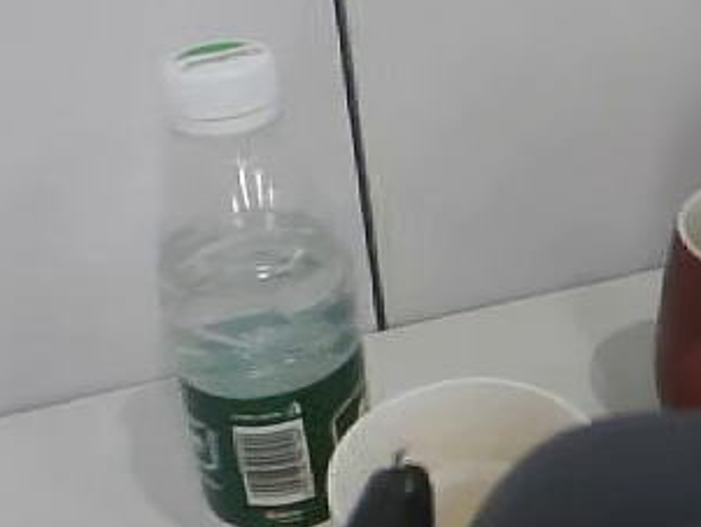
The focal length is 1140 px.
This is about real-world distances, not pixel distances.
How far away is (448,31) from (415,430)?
0.602 feet

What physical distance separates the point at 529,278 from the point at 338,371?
179 millimetres

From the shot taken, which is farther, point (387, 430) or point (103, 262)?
point (103, 262)

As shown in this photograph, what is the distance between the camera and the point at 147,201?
447 mm

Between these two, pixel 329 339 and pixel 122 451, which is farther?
pixel 122 451

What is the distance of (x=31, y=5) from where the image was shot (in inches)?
15.96

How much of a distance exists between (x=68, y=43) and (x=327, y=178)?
109 millimetres

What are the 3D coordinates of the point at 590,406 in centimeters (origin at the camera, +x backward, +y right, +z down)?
(-42.8, 9.1, 5.4)

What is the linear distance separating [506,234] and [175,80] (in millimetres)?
213

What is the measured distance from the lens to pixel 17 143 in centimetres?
42.7

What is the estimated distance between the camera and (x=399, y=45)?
1.440 ft

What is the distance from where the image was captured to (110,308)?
1.520ft

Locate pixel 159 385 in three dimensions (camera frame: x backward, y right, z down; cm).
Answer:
(-47.6, -7.7, 5.0)

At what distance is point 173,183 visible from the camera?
445 mm

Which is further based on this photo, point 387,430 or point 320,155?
point 320,155

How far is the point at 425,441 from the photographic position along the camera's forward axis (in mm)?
321

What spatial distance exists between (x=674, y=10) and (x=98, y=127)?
0.230 m

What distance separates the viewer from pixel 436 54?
44.4 cm

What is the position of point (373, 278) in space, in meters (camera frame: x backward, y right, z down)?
(-0.489, 0.010, 0.006)

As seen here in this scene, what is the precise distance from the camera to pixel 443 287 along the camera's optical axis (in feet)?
1.621

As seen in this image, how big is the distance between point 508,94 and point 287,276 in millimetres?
167
